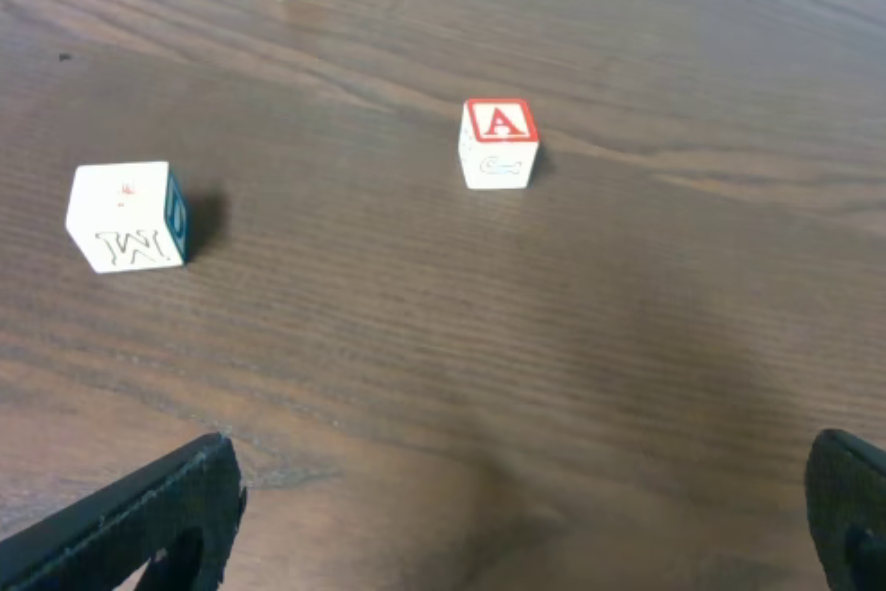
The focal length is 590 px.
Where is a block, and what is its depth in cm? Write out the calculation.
Location: (126, 221)
Opposite edges: (124, 165), (130, 271)
Size in the image = √((130 - 124)² + (271 - 165)²) = 106 px
True size ≈ 3.9 cm
Distance from the camera = focal length × true size / size in the image = 590 × 3.9 / 106 = 21.7 cm
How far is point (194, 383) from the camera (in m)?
0.201
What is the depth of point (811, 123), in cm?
36.3
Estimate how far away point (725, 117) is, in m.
0.348
